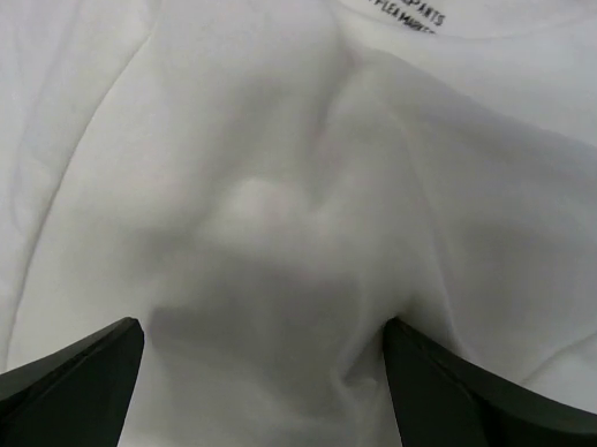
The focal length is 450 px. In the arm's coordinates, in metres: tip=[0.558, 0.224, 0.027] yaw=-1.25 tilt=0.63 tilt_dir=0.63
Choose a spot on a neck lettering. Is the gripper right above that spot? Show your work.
Neck lettering: at (403, 12)
Going straight down, the gripper lands at: (262, 327)
Offset right in the picture ~ 0.038 m
Offset up in the picture ~ 0.093 m
Picture right, in the arm's axes = (cos(yaw), sin(yaw)) = (cos(-1.25), sin(-1.25)) = (0.315, -0.949)
Picture up, in the arm's axes = (-sin(yaw), cos(yaw)) = (0.949, 0.315)
Move = offset right * picture right + offset up * picture up = 0.038 * (0.315, -0.949) + 0.093 * (0.949, 0.315) = (0.100, -0.007) m
Goal = tip + move = (0.558, 0.224) + (0.100, -0.007) = (0.658, 0.217) m
Distance to move = sqrt(0.100**2 + (-0.007)**2) = 0.100 m
Lined up (within 0.02 m)? 0.100 >= 0.02, so no
